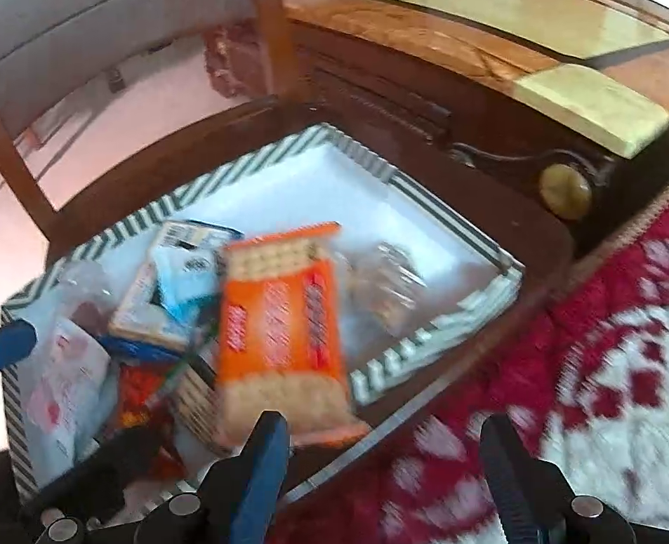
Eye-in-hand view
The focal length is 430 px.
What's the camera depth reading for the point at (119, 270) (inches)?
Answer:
12 inches
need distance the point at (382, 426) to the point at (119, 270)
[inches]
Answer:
9 inches
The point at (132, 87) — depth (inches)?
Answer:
69 inches
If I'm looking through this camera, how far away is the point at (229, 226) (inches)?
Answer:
14 inches
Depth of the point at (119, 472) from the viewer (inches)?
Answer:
4 inches
